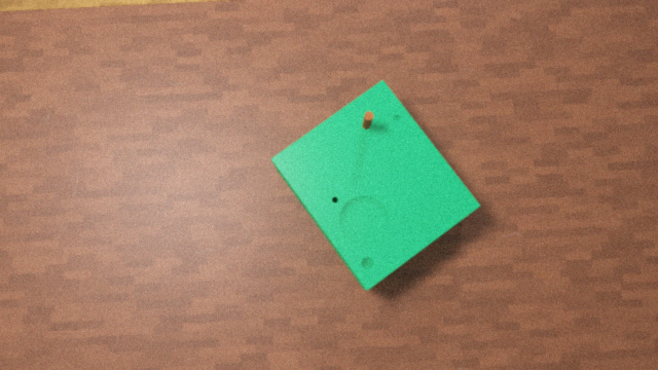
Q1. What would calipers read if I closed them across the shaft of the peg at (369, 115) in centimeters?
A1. 1cm

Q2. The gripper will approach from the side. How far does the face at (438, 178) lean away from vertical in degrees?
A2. 90 deg

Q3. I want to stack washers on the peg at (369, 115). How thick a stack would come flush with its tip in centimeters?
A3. 4cm

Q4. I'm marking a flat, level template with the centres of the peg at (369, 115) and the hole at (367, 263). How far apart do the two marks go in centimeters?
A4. 14cm

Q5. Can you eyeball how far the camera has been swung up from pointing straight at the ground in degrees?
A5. 8 deg

